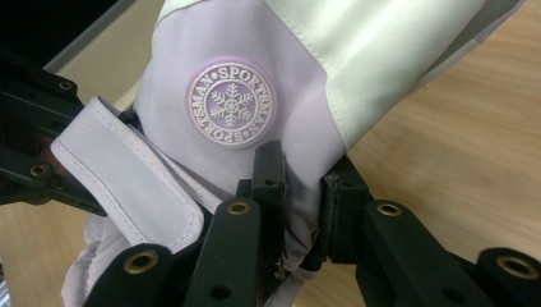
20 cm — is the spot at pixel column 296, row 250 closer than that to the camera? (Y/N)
Y
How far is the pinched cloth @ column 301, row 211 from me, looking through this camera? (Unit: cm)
approximately 8.8 cm
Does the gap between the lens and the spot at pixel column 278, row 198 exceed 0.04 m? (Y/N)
Y
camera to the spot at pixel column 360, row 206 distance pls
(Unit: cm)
approximately 7.7 cm
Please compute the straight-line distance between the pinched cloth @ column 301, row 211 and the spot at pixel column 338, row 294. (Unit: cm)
approximately 13.3 cm
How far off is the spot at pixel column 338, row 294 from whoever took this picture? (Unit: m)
approximately 0.189 m
